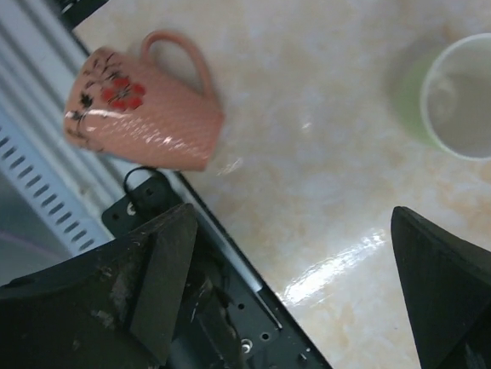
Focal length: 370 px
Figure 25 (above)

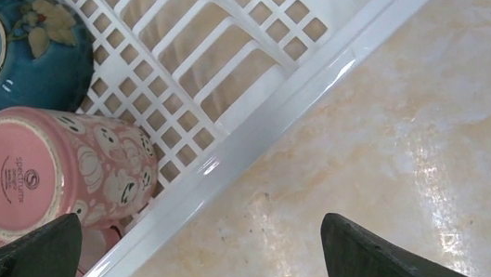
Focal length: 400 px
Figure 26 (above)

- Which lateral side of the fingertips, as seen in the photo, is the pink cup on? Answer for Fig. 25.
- Left
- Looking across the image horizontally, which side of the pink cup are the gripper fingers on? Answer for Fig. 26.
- Right
